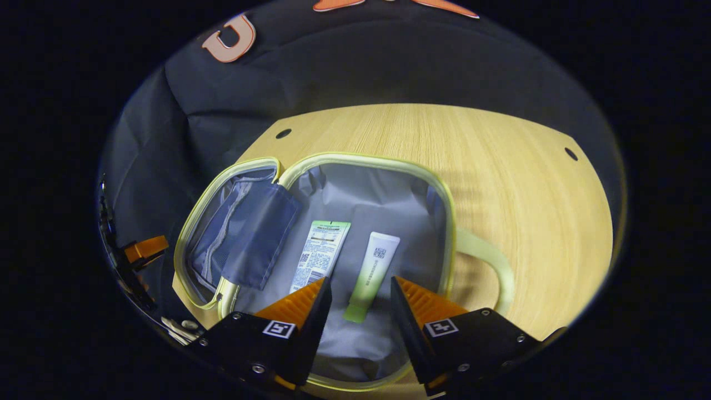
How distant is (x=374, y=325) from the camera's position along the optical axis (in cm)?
14.9

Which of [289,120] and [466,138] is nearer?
[466,138]

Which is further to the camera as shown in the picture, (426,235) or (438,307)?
(426,235)

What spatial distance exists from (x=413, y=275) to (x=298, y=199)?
0.189 m

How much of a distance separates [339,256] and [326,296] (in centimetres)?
8.4

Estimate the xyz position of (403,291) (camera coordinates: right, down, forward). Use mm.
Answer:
(33, 71, 113)

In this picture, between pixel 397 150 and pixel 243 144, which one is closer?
pixel 397 150

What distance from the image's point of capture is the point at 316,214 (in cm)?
25.4

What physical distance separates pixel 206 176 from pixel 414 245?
2.932ft

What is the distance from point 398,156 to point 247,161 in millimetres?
281

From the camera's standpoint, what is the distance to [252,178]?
0.292 metres

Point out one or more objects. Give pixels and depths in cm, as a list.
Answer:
- open suitcase [366, 161]: 20.5 cm
- slim green-ended tube [371, 275]: 18.2 cm
- wider tube [321, 256]: 20.4 cm

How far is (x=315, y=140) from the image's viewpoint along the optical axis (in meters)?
0.396

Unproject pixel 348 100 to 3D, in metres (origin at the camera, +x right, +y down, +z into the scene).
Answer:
(-0.027, -0.344, 0.432)

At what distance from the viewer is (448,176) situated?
251mm

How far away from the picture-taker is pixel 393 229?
21.2 cm

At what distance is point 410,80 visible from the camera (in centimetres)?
31.5

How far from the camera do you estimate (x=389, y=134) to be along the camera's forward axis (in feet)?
1.114
